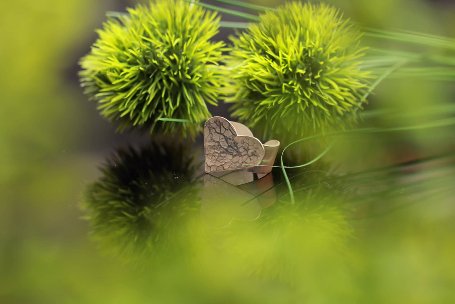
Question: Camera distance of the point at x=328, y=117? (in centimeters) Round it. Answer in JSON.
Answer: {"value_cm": 15}

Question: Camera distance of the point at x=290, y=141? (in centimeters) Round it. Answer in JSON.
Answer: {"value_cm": 16}

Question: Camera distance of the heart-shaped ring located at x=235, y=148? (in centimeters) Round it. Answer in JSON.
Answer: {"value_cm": 14}

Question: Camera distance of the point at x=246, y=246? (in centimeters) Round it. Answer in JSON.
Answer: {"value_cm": 12}

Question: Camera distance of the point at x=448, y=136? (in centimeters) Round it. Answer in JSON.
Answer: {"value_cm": 16}

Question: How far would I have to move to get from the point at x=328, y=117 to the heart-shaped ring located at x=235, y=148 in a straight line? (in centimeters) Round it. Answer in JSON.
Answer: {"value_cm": 3}

